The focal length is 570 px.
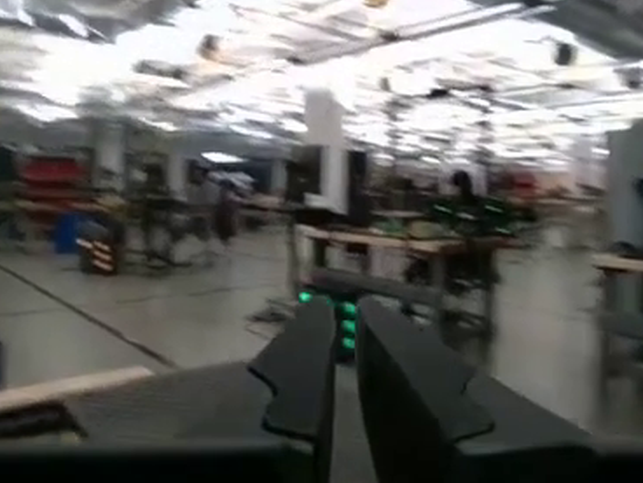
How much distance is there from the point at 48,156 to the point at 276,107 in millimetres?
2082

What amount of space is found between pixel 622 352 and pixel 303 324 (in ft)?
11.72

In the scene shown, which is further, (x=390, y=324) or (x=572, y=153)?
(x=572, y=153)

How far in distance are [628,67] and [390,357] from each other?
5.58 m

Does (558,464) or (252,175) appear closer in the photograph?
(558,464)

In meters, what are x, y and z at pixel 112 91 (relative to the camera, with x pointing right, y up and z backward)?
(-1.895, 1.352, -5.022)

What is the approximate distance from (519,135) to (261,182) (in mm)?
2294

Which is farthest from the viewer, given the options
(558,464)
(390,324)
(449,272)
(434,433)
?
(449,272)

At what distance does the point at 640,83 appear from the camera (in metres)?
4.85

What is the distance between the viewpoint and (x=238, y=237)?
5107 millimetres

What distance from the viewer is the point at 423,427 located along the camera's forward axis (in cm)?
7.0

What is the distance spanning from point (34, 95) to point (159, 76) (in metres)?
1.10

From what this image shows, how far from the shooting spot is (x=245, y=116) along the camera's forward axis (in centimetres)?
514.8

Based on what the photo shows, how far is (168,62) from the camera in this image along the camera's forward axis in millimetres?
5023

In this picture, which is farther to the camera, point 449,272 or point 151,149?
point 151,149

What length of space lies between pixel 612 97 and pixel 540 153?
74.2 cm

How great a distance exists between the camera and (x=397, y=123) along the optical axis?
4.96 m

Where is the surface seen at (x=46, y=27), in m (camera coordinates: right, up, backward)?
(-2.354, 1.828, -4.685)

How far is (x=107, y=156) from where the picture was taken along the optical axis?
16.607ft

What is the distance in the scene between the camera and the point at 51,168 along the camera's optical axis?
489.6 centimetres

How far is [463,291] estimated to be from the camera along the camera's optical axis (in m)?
3.73

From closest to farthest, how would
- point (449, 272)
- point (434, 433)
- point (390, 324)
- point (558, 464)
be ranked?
point (558, 464) < point (434, 433) < point (390, 324) < point (449, 272)

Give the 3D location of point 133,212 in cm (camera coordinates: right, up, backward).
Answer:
(-171.2, 26.2, -508.7)
